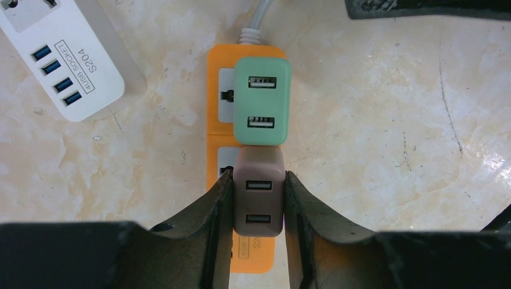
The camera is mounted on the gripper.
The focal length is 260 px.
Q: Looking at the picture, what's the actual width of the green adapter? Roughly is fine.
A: 25 mm
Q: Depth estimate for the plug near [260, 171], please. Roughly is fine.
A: 126 mm
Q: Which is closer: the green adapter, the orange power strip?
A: the green adapter
